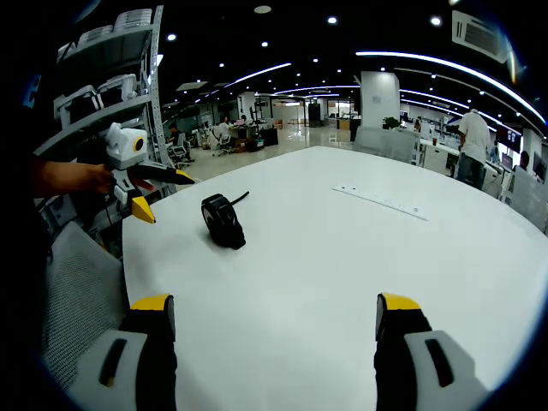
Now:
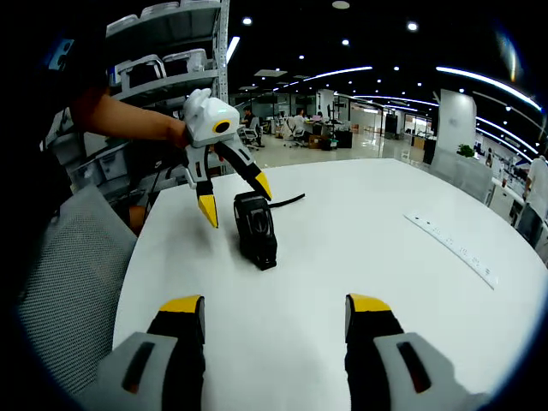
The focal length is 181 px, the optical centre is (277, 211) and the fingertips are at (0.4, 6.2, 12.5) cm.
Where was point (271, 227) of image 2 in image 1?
[235, 216]
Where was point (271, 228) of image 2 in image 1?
[235, 217]
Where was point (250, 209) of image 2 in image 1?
[218, 206]
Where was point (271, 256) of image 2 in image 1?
[241, 237]
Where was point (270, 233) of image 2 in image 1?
[235, 221]
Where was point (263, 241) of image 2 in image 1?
[232, 227]
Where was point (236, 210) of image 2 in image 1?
[206, 210]
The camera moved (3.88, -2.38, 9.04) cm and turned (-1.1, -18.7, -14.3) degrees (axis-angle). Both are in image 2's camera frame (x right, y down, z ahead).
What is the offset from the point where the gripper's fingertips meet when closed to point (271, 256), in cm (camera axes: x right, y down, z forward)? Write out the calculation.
In image 1: (241, 237)
Lens distortion: small
With the camera's turn undone = (241, 237) rotated by (1.1, 18.7, 14.3) degrees = (295, 231)
Disparity in y = 231 − 256 = -25 px
Pixels from centre = 231 − 211 = 20 px
Depth = (focal length × move down − pixels from centre × move ahead) ÷ disparity = (181 × (-2.38) − 20 × 9.04) ÷ (-25) = (-430.78 − 180.8) ÷ (-25) = -611.58 ÷ (-25) = 24.5 cm
Right of the camera = (x − centre x) × depth ÷ focal length = (271 − 277) × 24.5 ÷ 181 = -0.8 cm
Down from the camera = (y − centre y) × depth ÷ focal length = (256 − 211) × 24.5 ÷ 181 = 6.1 cm
From the fingertips = (right, down, depth) − fingertips = (-0.8, 6.1, 24.5) − (0.4, 6.2, 12.5) = (-1.2, -0.1, 12.0) cm
Between the fingers? no
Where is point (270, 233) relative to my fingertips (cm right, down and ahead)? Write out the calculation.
In image 1: (235, 221)
Lens distortion: small
With the camera's turn undone = (235, 221) rotated by (1.1, 18.7, 14.3) degrees = (294, 214)
Disparity in x = 294 − 270 = 24 px
Pixels from centre = 294 − 277 = 17 px
Depth = (focal length × move right − pixels from centre × move ahead) ÷ disparity = (181 × 3.88 − 17 × 9.04) ÷ 24 = (702.28 − 153.68) ÷ 24 = 548.6 ÷ 24 = 22.9 cm
Right of the camera = (x − centre x) × depth ÷ focal length = (270 − 277) × 22.9 ÷ 181 = -0.9 cm
Down from the camera = (y − centre y) × depth ÷ focal length = (233 − 211) × 22.9 ÷ 181 = 2.8 cm
From the fingertips = (right, down, depth) − fingertips = (-0.9, 2.8, 22.9) − (0.4, 6.2, 12.5) = (-1.3, -3.4, 10.4) cm
Between the fingers? no
